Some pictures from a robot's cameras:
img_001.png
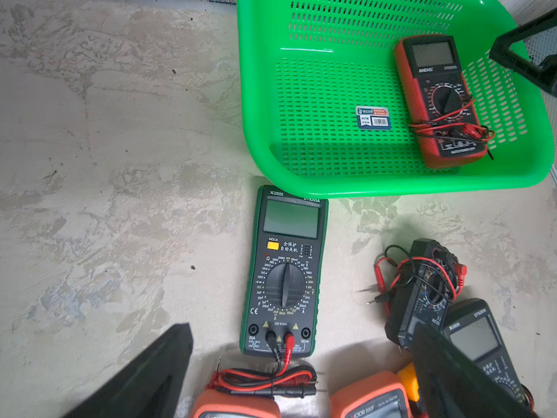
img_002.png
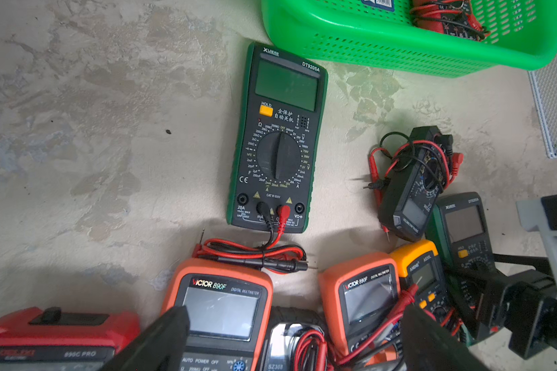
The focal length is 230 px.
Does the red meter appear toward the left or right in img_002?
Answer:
Left
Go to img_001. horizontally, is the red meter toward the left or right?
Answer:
Right
